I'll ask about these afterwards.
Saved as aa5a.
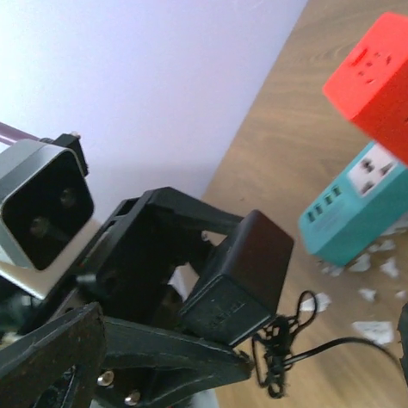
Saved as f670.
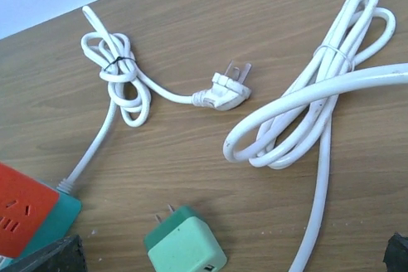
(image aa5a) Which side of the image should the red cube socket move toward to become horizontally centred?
left

